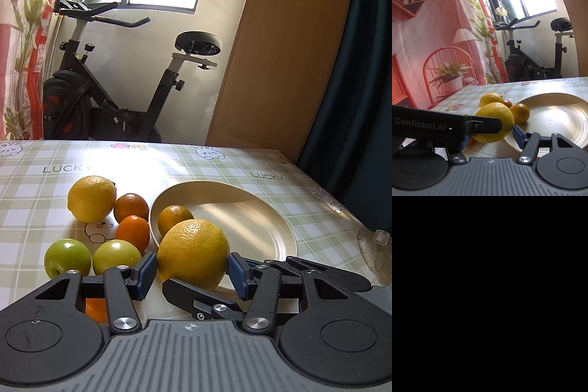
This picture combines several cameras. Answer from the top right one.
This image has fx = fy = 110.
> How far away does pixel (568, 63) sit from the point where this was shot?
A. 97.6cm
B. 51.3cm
A
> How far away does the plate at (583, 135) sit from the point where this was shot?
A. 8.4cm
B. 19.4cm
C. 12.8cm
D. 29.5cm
C
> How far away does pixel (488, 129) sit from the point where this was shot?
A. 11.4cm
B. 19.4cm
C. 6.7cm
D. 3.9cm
A
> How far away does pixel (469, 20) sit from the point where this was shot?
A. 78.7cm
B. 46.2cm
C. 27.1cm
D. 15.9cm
A
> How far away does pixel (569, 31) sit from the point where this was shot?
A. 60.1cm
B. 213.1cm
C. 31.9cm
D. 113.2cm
A
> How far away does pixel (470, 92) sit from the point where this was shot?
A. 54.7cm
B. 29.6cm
A
